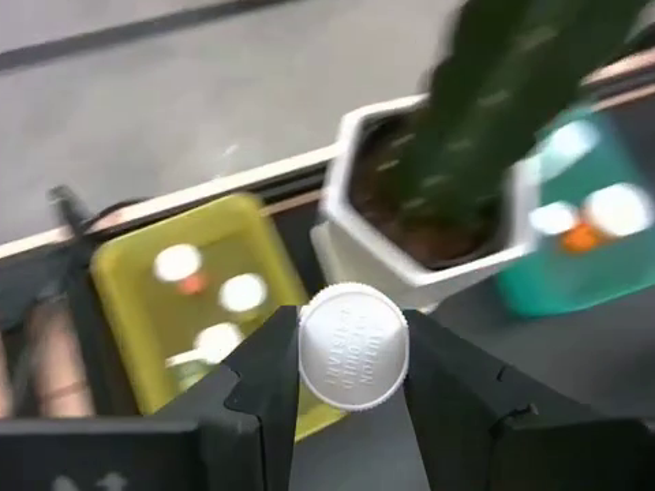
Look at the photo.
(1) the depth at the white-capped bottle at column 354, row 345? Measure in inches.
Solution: roughly 3.6 in
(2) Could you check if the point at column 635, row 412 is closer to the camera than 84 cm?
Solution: yes
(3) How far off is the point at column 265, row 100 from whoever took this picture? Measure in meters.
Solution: roughly 1.519 m
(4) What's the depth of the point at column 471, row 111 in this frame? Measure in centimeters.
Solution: roughly 21.3 cm
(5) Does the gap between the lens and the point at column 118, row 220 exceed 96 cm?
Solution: no
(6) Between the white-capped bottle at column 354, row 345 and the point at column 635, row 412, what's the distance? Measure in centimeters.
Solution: roughly 45.8 cm
